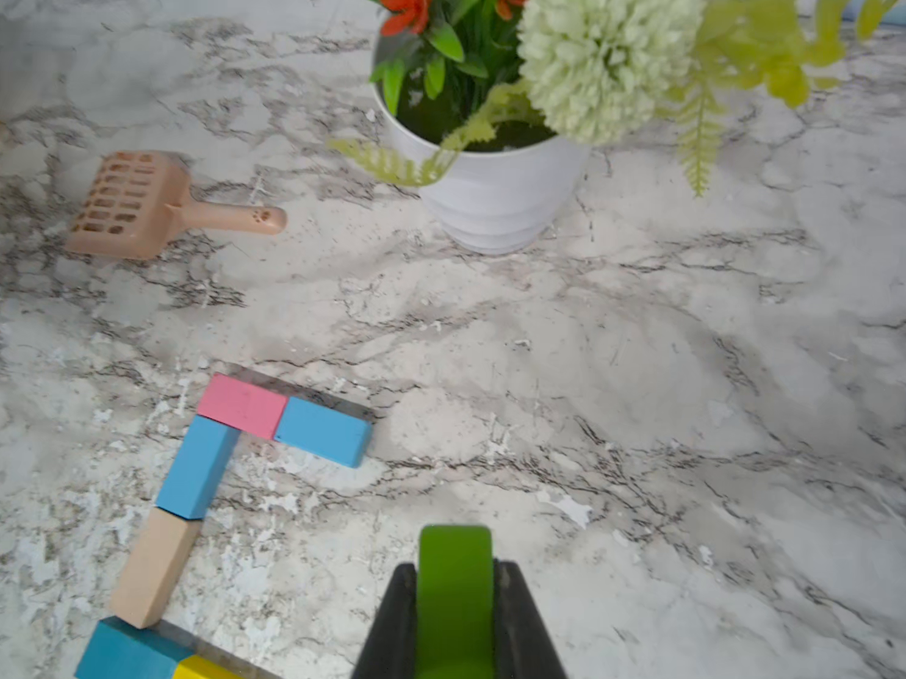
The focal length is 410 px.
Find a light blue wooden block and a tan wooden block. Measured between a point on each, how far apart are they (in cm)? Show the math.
Light blue wooden block: at (208, 443), depth ≈ 27.2 cm
Tan wooden block: at (151, 573), depth ≈ 25.2 cm
Gap in the image plane ≈ 7.4 cm
Depth gap = 27.2 − 25.2 = 2.0 cm
Distance = √(gap in the image plane² + depth gap²) = √(7.4² + 2.0²) = 7.7 cm
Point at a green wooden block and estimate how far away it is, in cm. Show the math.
Position in the image: (456, 565)
Edge pixels: (417, 619), (492, 619)
Size in the image = 492 − 417 = 75 px
Physical size ≈ 1.4 cm
Depth = focal length × physical size / size in the image = 410 × 1.4 / 75 = 7.7 cm
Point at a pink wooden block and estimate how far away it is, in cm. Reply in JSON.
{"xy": [237, 402], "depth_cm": 27.7}
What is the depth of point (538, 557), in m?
0.24
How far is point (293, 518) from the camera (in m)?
0.27
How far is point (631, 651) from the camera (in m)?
0.23
